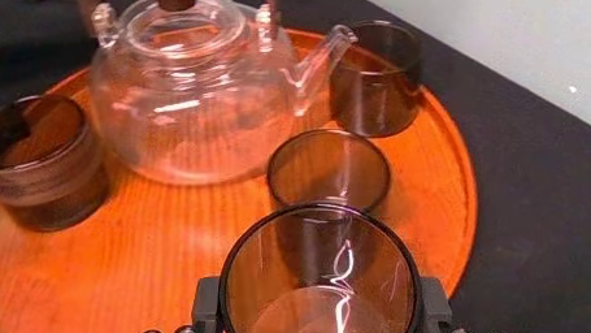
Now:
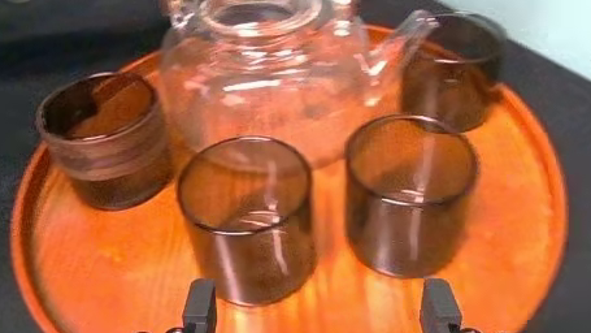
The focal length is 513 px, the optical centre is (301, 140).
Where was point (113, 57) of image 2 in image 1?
[46, 71]
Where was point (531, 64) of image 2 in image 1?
[455, 64]
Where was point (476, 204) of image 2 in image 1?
[398, 207]
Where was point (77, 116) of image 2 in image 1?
[7, 140]
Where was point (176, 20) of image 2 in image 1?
[103, 40]
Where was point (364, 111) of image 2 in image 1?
[294, 119]
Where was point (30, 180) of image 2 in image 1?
out of view
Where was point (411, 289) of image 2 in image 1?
hidden
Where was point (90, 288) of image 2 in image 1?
[28, 312]
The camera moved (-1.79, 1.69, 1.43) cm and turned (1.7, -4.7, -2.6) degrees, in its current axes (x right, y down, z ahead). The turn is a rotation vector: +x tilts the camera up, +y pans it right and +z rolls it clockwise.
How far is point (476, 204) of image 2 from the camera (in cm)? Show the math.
Match in image 1: (398, 207)
Lens distortion: small
Without the rotation = (398, 207) rotated by (-1.7, 4.7, 2.6) degrees = (439, 229)
Disparity in x = 439 - 476 = -37 px
Pixels from centre = 439 - 301 = 138 px
Depth = (focal length * move right - pixels from centre * move ahead) / disparity = (513 * (-1.79) - 138 * 1.43) / (-37) = (-918.27 - 197.34) / (-37) = -1115.61 / (-37) = 30.2 cm
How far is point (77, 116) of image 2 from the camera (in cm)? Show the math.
Match in image 1: (7, 140)
Lens distortion: small
Without the rotation = (7, 140) rotated by (-1.7, 4.7, 2.6) degrees = (60, 143)
Disparity in y = 143 - 116 = 27 px
Pixels from centre = 143 - 140 = 3 px
Depth = (focal length * move down - pixels from centre * move ahead) / disparity = (513 * 1.69 - 3 * 1.43) / 27 = (866.97 - 4.29) / 27 = 862.68 / 27 = 32.0 cm
